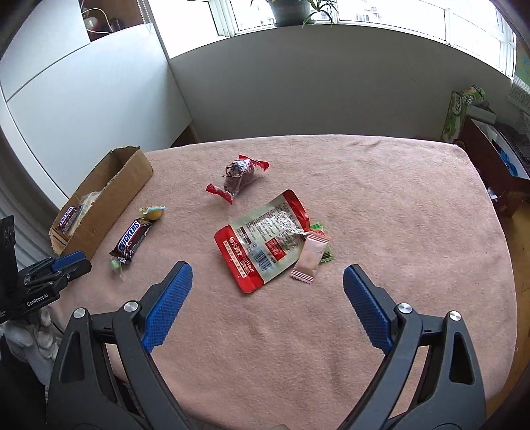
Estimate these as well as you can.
Suppose the pink sachet at (304, 271) exactly fills one box and the red-and-beige pouch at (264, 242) exactly fills another. Which box holds the red-and-beige pouch, the bigger box or the smaller box?
The bigger box

If a slot were just wide enough for the pink sachet at (304, 271) to pass through, could the red-and-beige pouch pass through it too?
No

